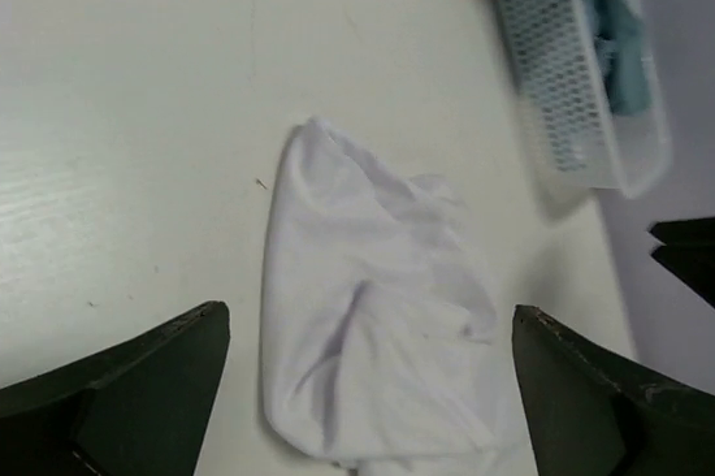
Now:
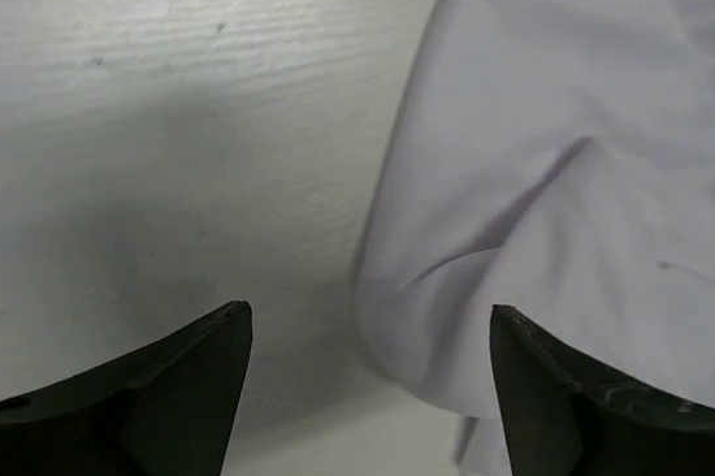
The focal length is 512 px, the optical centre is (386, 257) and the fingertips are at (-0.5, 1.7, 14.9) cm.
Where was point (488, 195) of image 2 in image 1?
[323, 325]
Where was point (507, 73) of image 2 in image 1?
[314, 257]
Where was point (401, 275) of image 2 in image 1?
[288, 387]
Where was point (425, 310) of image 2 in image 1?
[308, 405]
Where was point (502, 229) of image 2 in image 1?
[337, 342]
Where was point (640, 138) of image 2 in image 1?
[390, 274]
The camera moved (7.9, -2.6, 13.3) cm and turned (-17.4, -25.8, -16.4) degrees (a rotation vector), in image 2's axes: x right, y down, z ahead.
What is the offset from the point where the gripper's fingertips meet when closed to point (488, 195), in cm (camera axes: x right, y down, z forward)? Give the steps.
In image 1: (323, 325)
Lens distortion: small
Corrected for the turn = (323, 325) rotated by (17.4, 25.8, 16.4) degrees = (565, 180)
Parallax in x = 565 - 488 = 77 px
Pixels from centre = 565 - 386 = 179 px
Depth = (focal length × move right - pixels from centre × move ahead) / parallax = (512 × 7.9 - 179 × 13.3) / 77 = (4044.8 - 2380.7) / 77 = 1664.1 / 77 = 21.6 cm
Right of the camera = (x - centre x) × depth / focal length = (488 - 386) × 21.6 / 512 = 4.3 cm
Down from the camera = (y - centre y) × depth / focal length = (195 - 257) × 21.6 / 512 = -2.6 cm
Offset = (right, down, depth) - fingertips = (4.3, -2.6, 21.6) - (-0.5, 1.7, 14.9) = (4.8, -4.3, 6.7) cm
Between the fingers? no
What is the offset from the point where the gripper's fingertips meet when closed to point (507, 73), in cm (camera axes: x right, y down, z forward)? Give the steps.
In image 1: (314, 257)
Lens distortion: small
Corrected for the turn = (314, 257) rotated by (17.4, 25.8, 16.4) degrees = (579, 105)
Parallax in x = 579 - 507 = 72 px
Pixels from centre = 579 - 386 = 193 px
Depth = (focal length × move right - pixels from centre × move ahead) / parallax = (512 × 7.9 - 193 × 13.3) / 72 = (4044.8 - 2566.9) / 72 = 1477.9 / 72 = 20.5 cm
Right of the camera = (x - centre x) × depth / focal length = (507 - 386) × 20.5 / 512 = 4.8 cm
Down from the camera = (y - centre y) × depth / focal length = (73 - 257) × 20.5 / 512 = -7.4 cm
Offset = (right, down, depth) - fingertips = (4.8, -7.4, 20.5) - (-0.5, 1.7, 14.9) = (5.3, -9.1, 5.6) cm
Between the fingers? no
